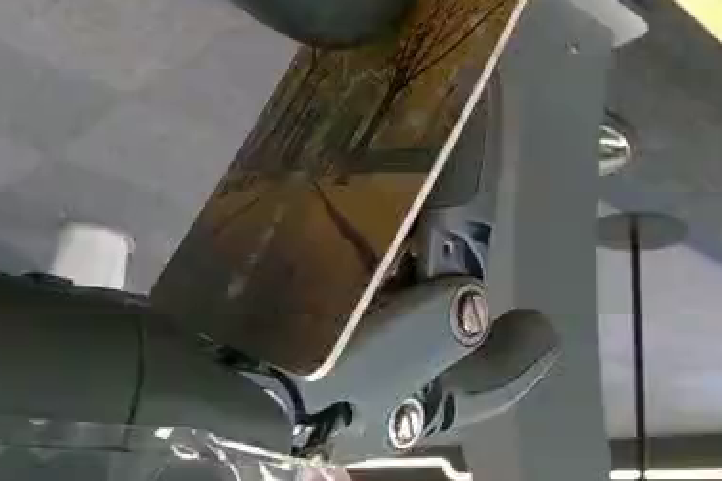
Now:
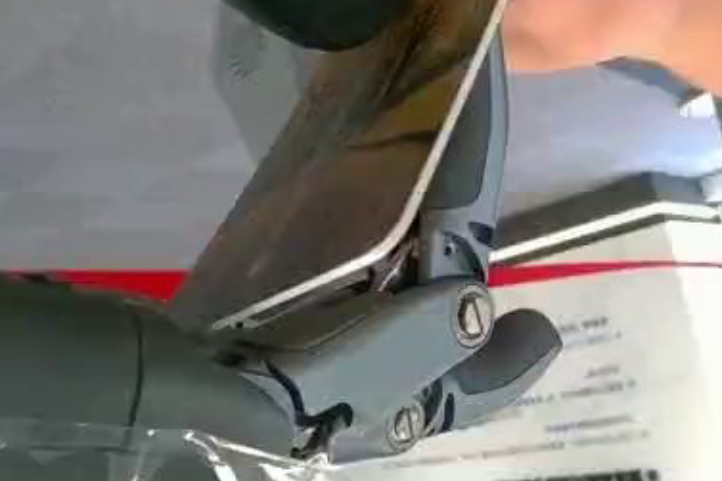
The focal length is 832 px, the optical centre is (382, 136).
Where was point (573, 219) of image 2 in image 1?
out of view
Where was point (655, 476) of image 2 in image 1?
out of view
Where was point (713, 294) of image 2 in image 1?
out of view
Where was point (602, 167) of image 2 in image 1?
out of view
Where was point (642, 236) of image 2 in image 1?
out of view
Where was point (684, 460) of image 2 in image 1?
out of view
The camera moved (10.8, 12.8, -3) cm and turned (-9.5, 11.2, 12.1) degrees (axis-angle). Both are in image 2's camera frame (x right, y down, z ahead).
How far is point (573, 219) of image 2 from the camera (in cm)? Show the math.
Match in image 1: out of view, so can't triangulate
Depth by eye ≈ 547.6 cm
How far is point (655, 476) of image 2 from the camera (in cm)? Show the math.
Match in image 1: out of view, so can't triangulate
Depth by eye ≈ 488.3 cm
